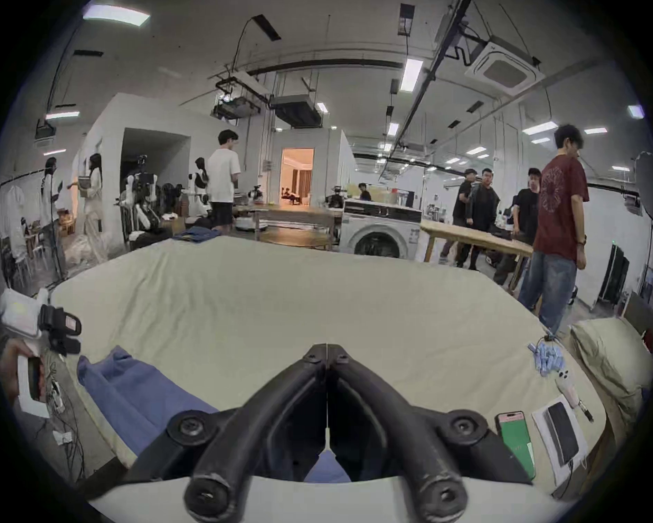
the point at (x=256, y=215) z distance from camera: 1682 mm
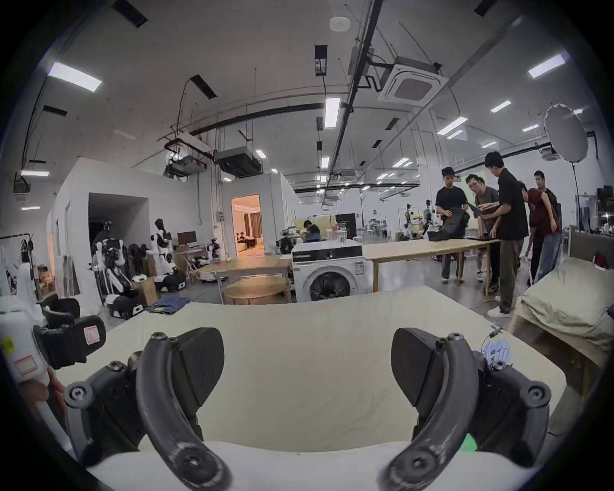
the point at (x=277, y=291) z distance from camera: 1737 mm
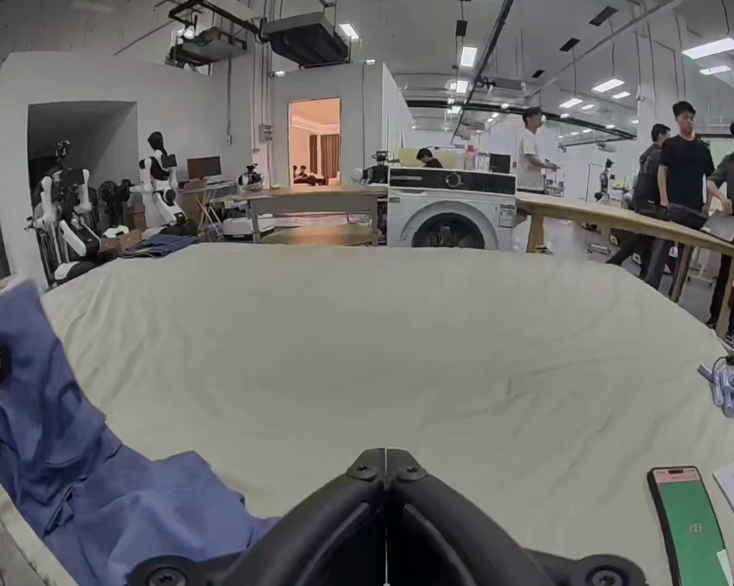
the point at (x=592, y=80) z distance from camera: 5134 mm
